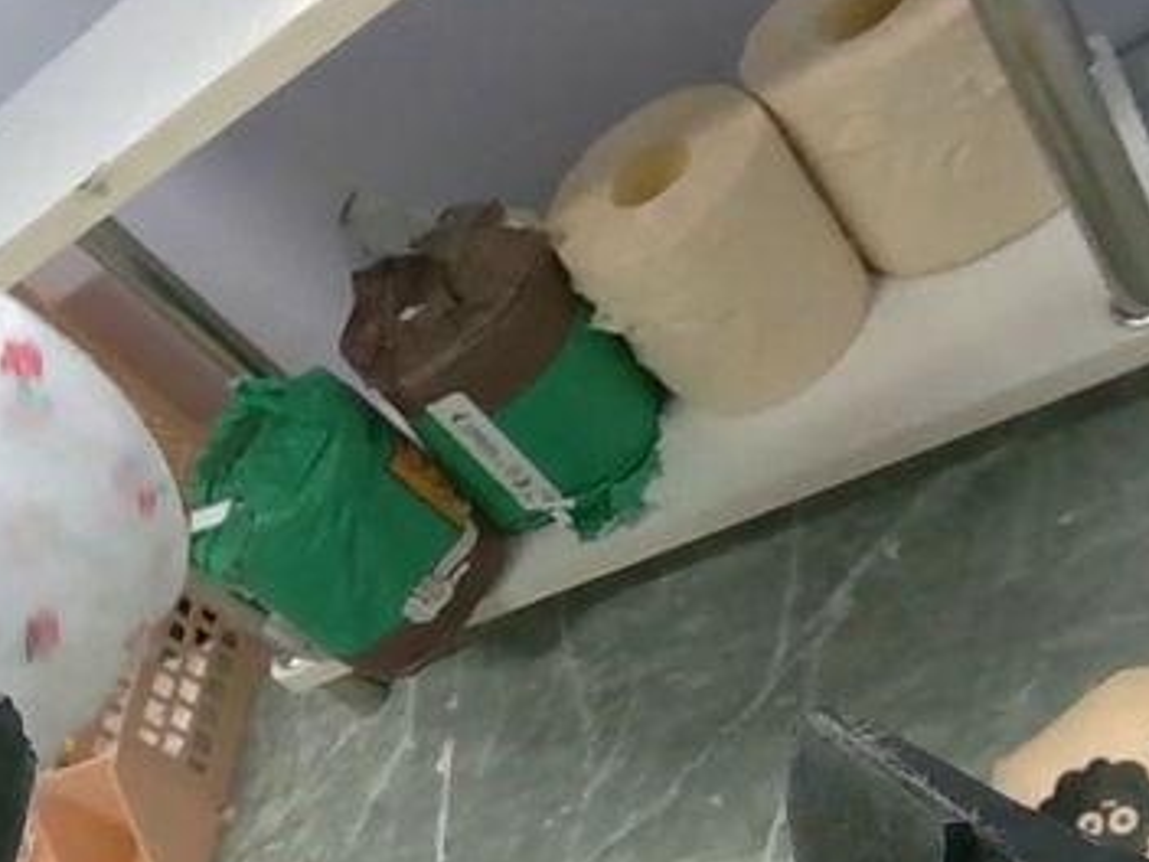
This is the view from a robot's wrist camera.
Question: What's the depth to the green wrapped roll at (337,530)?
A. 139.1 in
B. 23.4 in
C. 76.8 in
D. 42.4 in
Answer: B.

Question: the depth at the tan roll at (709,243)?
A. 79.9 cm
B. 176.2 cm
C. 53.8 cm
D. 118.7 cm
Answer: C.

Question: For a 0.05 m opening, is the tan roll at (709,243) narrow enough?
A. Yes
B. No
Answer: B.

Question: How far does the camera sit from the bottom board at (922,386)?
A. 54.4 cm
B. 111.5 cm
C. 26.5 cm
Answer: A.

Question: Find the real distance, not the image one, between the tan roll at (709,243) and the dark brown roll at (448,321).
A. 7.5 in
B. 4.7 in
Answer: B.

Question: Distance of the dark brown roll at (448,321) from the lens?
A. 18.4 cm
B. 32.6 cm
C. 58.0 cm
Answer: C.

